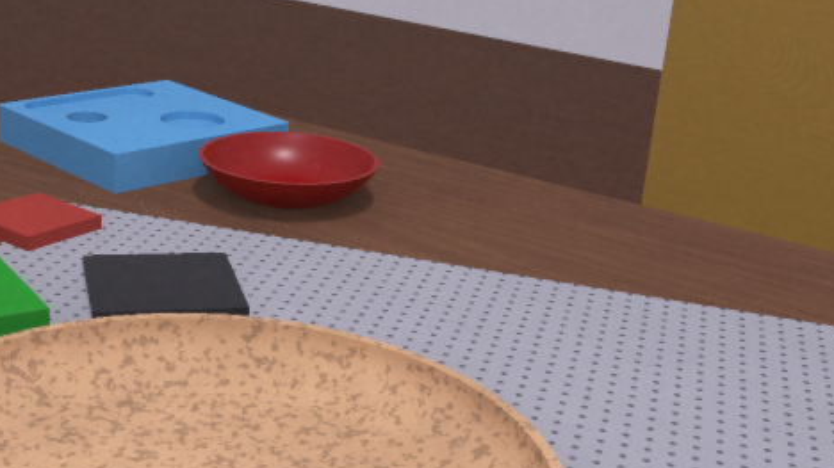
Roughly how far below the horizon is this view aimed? ~20°
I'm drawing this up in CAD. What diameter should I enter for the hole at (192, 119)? ~1.7 in
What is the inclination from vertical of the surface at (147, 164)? ~0°
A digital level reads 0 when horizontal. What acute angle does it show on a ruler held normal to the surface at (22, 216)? ~90°
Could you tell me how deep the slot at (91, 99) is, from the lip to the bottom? ~0.2 in
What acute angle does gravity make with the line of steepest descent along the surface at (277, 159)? ~50°
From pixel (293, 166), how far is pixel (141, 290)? ~9.0 in
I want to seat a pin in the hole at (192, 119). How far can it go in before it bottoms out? ~0.2 in
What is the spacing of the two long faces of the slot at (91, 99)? ~1.1 in
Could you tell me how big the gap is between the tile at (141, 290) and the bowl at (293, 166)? ~2.7 in
